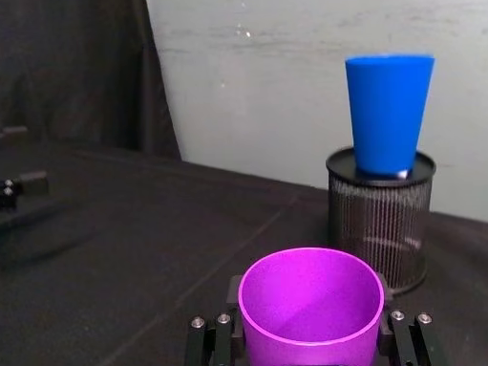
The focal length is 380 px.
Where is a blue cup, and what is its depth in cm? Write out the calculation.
Pixel: (388, 84)
Endpoints: (350, 114), (422, 114)
Apparent size = 422 − 350 = 72 px
Actual size ≈ 5.0 cm
Distance from the camera = focal length × actual size ÷ apparent size = 380 × 5.0 ÷ 72 = 26.4 cm
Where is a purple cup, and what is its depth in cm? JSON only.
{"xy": [309, 301], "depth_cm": 16.3}
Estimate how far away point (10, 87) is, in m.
0.696
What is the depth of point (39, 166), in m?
0.619
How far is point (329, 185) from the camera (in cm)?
30.3
